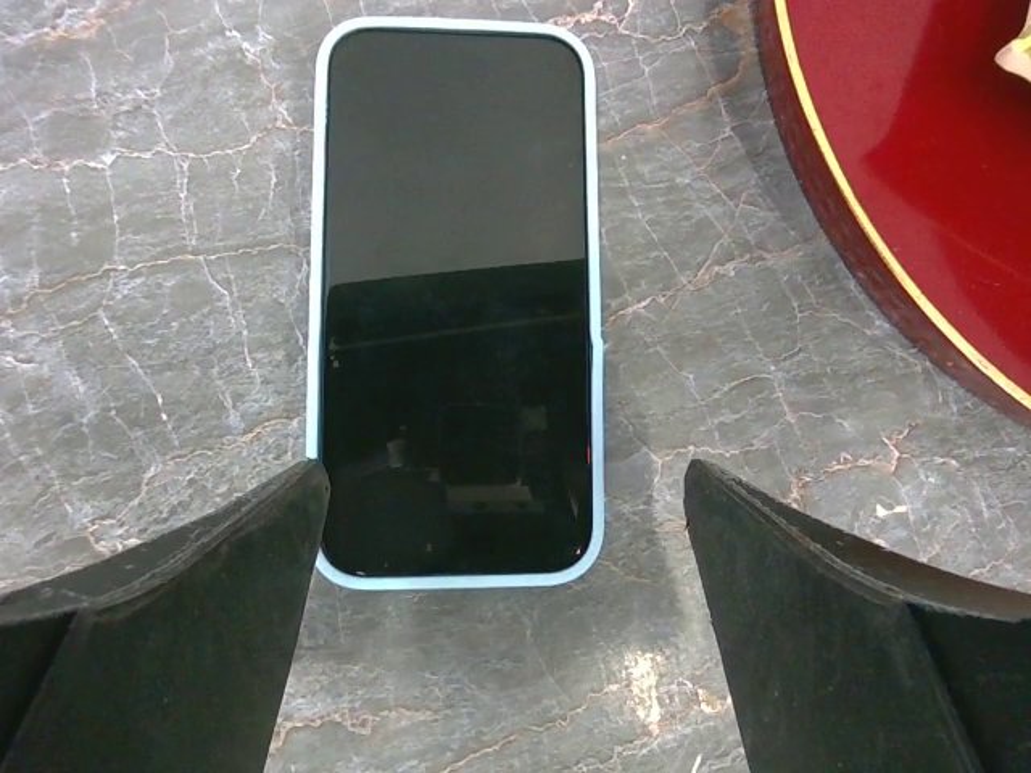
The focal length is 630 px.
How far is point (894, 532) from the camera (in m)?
0.18
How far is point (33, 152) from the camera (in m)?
0.17
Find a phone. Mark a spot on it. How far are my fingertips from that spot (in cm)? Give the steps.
Where the fingertips would meet: at (504, 475), depth ≈ 14.9 cm
Phone: at (456, 321), depth ≈ 16.5 cm
Ahead = object depth - fingertip depth = 16.5 - 14.9 = 1.6 cm
Right of the fingertips ≈ -1.3 cm
Down from the fingertips ≈ -3.8 cm
Total distance = sqrt(ahead^2 + right^2 + down^2) = sqrt(1.6^2 + (-1.3)^2 + (-3.8)^2) = 4.3 cm
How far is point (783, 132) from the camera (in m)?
0.18
